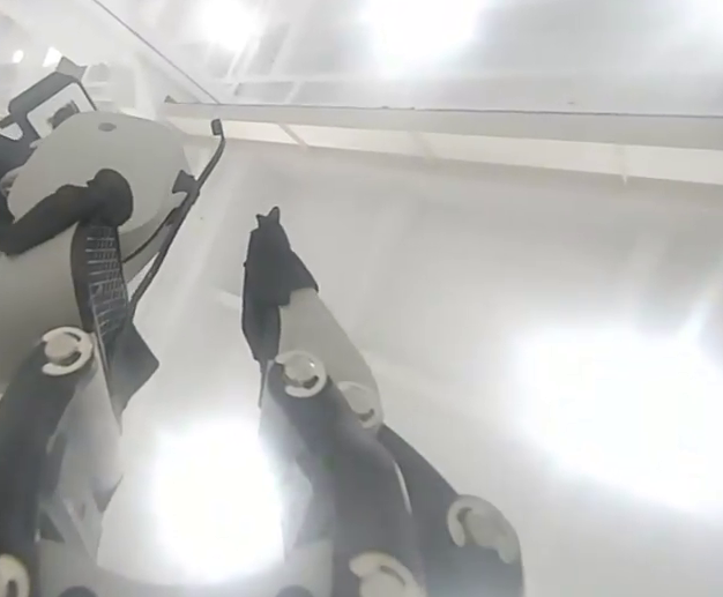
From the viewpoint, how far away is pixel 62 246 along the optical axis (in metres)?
0.110

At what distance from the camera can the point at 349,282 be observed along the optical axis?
281.8 cm

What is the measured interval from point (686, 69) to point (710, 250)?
0.651 meters

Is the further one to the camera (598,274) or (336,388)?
(598,274)

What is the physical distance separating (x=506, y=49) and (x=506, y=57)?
5.4cm

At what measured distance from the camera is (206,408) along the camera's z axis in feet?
9.485

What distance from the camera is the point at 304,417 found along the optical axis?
9.3cm

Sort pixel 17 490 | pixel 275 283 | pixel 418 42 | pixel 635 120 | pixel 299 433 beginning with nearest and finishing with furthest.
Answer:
1. pixel 17 490
2. pixel 299 433
3. pixel 275 283
4. pixel 635 120
5. pixel 418 42

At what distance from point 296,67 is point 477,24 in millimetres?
1026

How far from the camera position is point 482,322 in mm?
2560

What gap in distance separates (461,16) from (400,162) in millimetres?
775

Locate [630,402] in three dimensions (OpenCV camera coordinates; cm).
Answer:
(80.3, 31.6, 207.8)

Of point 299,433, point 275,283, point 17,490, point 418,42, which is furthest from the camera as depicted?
point 418,42

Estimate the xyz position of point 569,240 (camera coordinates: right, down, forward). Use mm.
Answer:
(801, -264, 2520)

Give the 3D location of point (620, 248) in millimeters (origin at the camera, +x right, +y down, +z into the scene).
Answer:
(934, -218, 2414)

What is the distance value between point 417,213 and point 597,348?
101.1 centimetres

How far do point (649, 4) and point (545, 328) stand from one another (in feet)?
4.571

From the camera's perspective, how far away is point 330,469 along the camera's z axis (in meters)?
0.085

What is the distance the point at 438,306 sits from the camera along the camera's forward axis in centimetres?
266.9

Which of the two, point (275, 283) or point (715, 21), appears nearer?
point (275, 283)

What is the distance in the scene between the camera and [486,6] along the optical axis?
111.50 inches

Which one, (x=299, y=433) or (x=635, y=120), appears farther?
(x=635, y=120)

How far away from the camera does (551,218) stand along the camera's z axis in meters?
2.564
